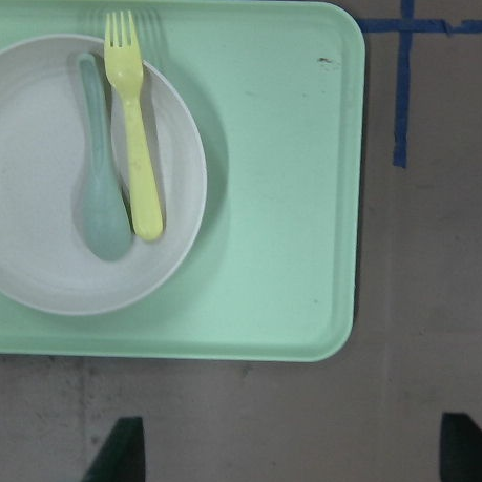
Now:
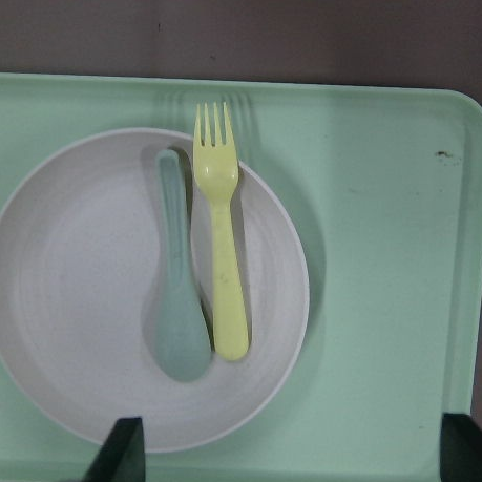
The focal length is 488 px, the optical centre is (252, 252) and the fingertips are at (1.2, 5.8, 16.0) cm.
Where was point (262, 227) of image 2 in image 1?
[170, 124]
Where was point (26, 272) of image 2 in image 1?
out of view
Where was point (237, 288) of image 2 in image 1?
[150, 175]
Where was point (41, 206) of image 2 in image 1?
out of view
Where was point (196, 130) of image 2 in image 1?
[107, 33]
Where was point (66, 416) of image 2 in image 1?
[10, 285]
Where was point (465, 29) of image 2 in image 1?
out of view
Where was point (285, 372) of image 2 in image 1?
[189, 243]
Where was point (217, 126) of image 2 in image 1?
[123, 29]
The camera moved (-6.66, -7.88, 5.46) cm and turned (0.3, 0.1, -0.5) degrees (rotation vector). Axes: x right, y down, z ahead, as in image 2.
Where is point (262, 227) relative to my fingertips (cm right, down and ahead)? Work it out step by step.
In image 1: (170, 124)
Lens distortion: small
Corrected for the turn = (170, 124) rotated by (-0.3, -0.1, 0.5) degrees = (170, 126)
Disparity in y = 126 − 227 = -101 px
Pixels from centre = 126 − 252 = -126 px
Depth = (focal length × move down − pixels from centre × move ahead) / disparity = (488 × (-7.88) − (-126) × 5.46) / (-101) = (-3845.44 − (-687.96)) / (-101) = -3157.48 / (-101) = 31.3 cm
Right of the camera = (x − centre x) × depth / focal length = (262 − 252) × 31.3 / 488 = 0.6 cm
Down from the camera = (y − centre y) × depth / focal length = (227 − 252) × 31.3 / 488 = -1.6 cm
From the fingertips = (right, down, depth) − fingertips = (0.6, -1.6, 31.3) − (1.2, 5.8, 16.0) = (-0.6, -7.4, 15.3) cm
Between the fingers? no
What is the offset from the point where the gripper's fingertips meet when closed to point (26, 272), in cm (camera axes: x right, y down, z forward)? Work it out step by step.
In image 1: out of view, so can't triangulate
Depth ≈ 31.0 cm
Right of the camera = (x − centre x) × depth / focal length = (26 − 252) × 31.0 / 488 = -14.4 cm
Down from the camera = (y − centre y) × depth / focal length = (272 − 252) × 31.0 / 488 = 1.3 cm
From the fingertips = (right, down, depth) − fingertips = (-14.4, 1.3, 31.0) − (1.2, 5.8, 16.0) = (-15.6, -4.5, 15.0) cm
Between the fingers? no
